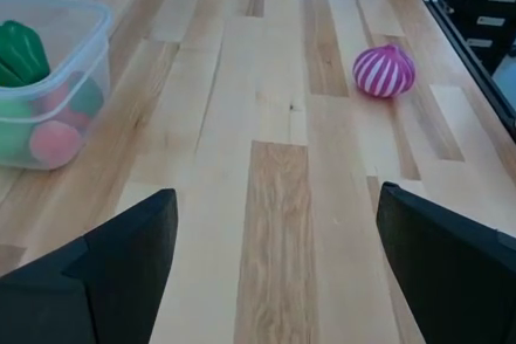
1. Ignore everything else; how wide is the ball near (383, 64)? Roughly is fine.
2 inches
2. Tell me the distance from the viewpoint to the ball near (383, 64). Roughly is fine.
14 inches
